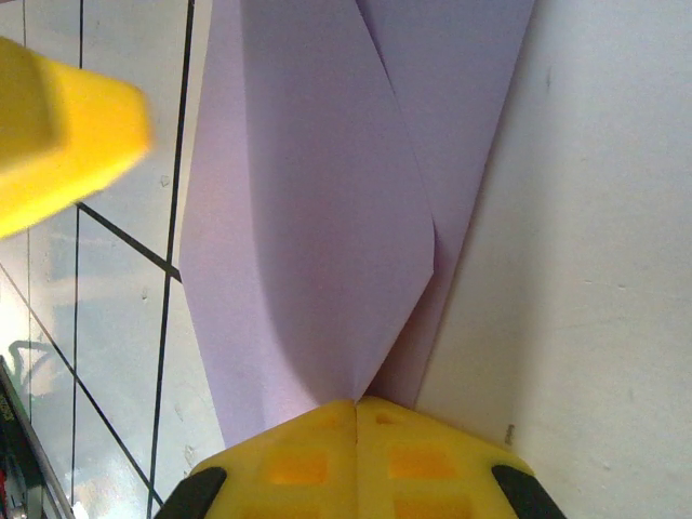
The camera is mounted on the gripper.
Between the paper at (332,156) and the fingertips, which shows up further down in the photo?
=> the fingertips
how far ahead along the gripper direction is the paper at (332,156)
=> 1.1in
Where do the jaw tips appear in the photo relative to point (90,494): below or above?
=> above
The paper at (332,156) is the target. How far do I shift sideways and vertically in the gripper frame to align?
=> 0.2in left; 2.0in up
